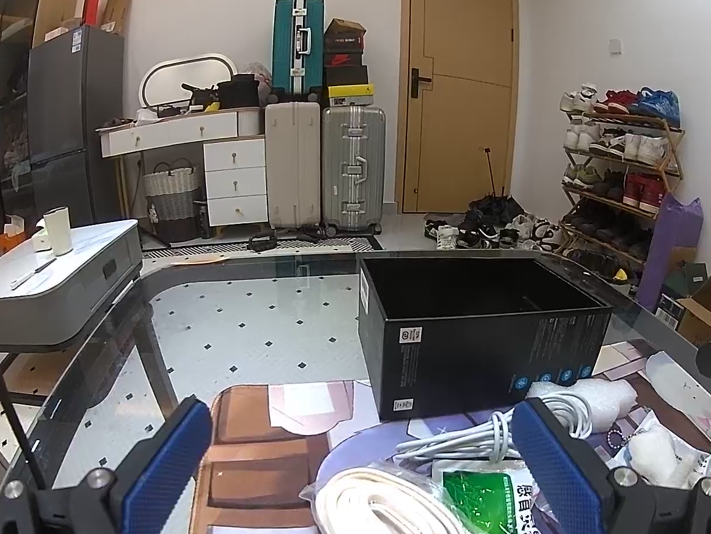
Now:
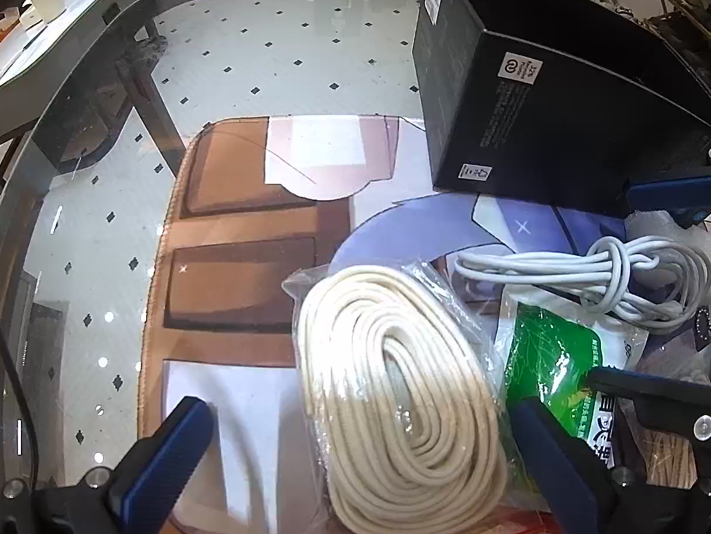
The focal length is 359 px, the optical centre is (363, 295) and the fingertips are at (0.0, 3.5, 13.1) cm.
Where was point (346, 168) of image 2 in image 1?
[322, 415]
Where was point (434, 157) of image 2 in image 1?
[378, 400]
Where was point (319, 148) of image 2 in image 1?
[303, 404]
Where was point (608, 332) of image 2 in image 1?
[514, 469]
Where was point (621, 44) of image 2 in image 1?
[501, 279]
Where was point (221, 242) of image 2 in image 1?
[245, 459]
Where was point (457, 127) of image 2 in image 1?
[384, 380]
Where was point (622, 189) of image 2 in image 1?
[511, 382]
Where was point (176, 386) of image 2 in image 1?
out of view
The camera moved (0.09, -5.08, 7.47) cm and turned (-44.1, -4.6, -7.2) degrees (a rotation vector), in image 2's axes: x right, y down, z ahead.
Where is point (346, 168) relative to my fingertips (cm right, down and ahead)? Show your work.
Same point in image 1: (322, 415)
Lens distortion: too large to triangulate
Estimated depth ≈ 14.8 cm
Right of the camera ≈ -0.7 cm
Down from the camera ≈ -5.5 cm
Offset = (right, down, depth) - fingertips = (-0.7, -5.5, 14.8) - (0.0, 3.5, 13.1) = (-0.7, -9.0, 1.7) cm
If I closed now, would that point be between the fingertips? no
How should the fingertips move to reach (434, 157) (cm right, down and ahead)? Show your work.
Same point in image 1: (378, 400)
Lens distortion: too large to triangulate
Estimated depth ≈ 14.1 cm
Right of the camera ≈ 3.0 cm
Down from the camera ≈ -5.8 cm
Offset = (right, down, depth) - fingertips = (3.0, -5.8, 14.1) - (0.0, 3.5, 13.1) = (3.0, -9.3, 1.0) cm
If I closed now, would that point be between the fingertips? no
